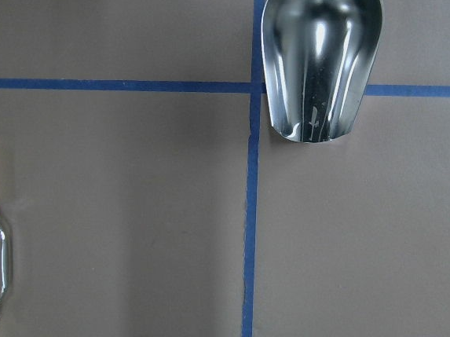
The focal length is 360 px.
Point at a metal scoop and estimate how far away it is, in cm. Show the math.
Location: (321, 19)
Edges: (262, 51), (375, 51)
Size in the image = 375 − 262 = 113 px
True size ≈ 9.2 cm
Depth = focal length × true size ÷ size in the image = 360 × 9.2 ÷ 113 = 29.3 cm
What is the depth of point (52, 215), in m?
0.358
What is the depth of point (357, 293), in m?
0.335
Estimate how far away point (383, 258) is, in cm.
33.3
